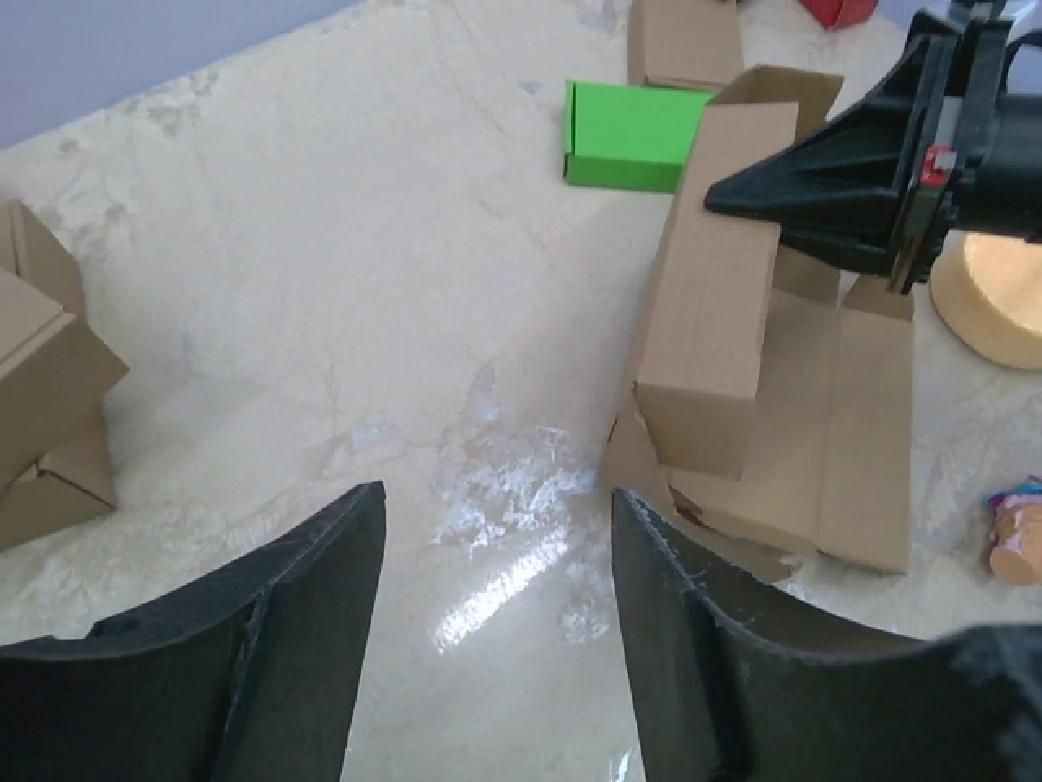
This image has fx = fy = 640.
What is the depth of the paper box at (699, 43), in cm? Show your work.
Real size ≈ 9.1 cm
Endpoints: (629, 43), (739, 43)
Size in pixels = 739 − 629 = 110 px
Depth = focal length × real size / size in pixels = 640 × 9.1 / 110 = 52.9 cm
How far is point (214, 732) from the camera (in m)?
0.067
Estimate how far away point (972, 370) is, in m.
0.421
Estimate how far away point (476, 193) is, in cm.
46.5
